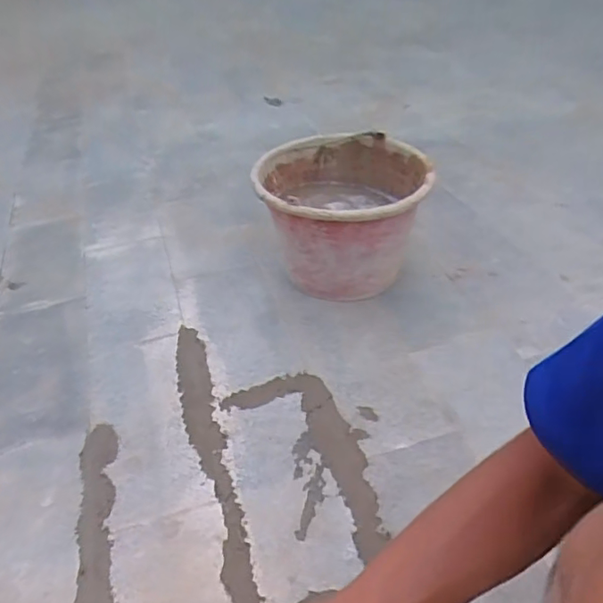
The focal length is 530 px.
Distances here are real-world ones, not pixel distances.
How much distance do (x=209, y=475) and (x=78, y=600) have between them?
0.602ft

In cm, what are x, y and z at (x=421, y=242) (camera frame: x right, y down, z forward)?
(22.7, -11.2, 100.8)

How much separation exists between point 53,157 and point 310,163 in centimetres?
93.0

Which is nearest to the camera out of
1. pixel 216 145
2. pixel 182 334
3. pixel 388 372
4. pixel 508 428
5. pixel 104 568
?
pixel 104 568

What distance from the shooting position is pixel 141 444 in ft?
2.304

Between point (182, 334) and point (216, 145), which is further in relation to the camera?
point (216, 145)

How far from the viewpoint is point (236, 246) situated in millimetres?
1064

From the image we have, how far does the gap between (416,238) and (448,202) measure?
0.180 metres

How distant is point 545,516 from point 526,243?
784 mm

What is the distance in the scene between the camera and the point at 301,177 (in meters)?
1.006

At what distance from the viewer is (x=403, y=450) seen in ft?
2.207

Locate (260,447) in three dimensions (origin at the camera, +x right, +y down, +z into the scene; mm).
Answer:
(-54, 189, 691)

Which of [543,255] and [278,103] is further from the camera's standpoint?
[278,103]

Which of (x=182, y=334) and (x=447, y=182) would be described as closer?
(x=182, y=334)

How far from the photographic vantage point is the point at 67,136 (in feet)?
5.167

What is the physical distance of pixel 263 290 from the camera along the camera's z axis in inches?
37.58

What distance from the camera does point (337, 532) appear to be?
0.594 metres

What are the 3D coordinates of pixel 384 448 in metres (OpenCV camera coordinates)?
(0.106, 0.186, 0.677)

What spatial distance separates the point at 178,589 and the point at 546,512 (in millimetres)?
380

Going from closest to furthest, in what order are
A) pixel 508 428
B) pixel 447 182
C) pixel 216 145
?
pixel 508 428
pixel 447 182
pixel 216 145

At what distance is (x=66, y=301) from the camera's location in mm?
961

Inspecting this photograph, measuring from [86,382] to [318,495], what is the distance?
1.300ft

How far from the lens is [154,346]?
33.52 inches
